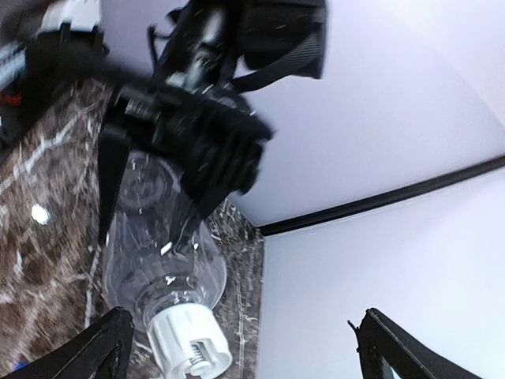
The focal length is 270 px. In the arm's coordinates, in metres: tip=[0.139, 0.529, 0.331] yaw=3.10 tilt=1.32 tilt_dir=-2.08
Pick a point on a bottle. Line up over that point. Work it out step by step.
Bottle: at (162, 303)
Where the gripper would land: (218, 328)
Offset right in the picture: about -0.012 m
Offset up in the picture: about 0.008 m
Picture right, in the arm's axes = (cos(yaw), sin(yaw)) = (cos(3.10), sin(3.10)) = (-0.999, 0.042)
Picture up, in the arm's axes = (-sin(yaw), cos(yaw)) = (-0.042, -0.999)
Move = offset right * picture right + offset up * picture up = -0.012 * (-0.999, 0.042) + 0.008 * (-0.042, -0.999) = (0.012, -0.008) m
Target = tip + move = (0.139, 0.529) + (0.012, -0.008) = (0.151, 0.521) m
Distance to move = sqrt(0.012^2 + (-0.008)^2) = 0.014 m
Already lined up (within 0.02 m)? 0.014 < 0.02, so yes
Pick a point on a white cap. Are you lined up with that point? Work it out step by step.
White cap: at (188, 341)
Where the gripper would land: (218, 328)
Offset right in the picture: about -0.013 m
Offset up in the picture: about -0.007 m
Picture right, in the arm's axes = (cos(yaw), sin(yaw)) = (cos(3.10), sin(3.10)) = (-0.999, 0.042)
Picture up, in the arm's axes = (-sin(yaw), cos(yaw)) = (-0.042, -0.999)
Move = offset right * picture right + offset up * picture up = -0.013 * (-0.999, 0.042) + (-0.007) * (-0.042, -0.999) = (0.013, 0.006) m
Target = tip + move = (0.139, 0.529) + (0.013, 0.006) = (0.152, 0.535) m
Distance to move = sqrt(0.013^2 + 0.006^2) = 0.014 m
Lined up (within 0.02 m)? 0.014 < 0.02, so yes
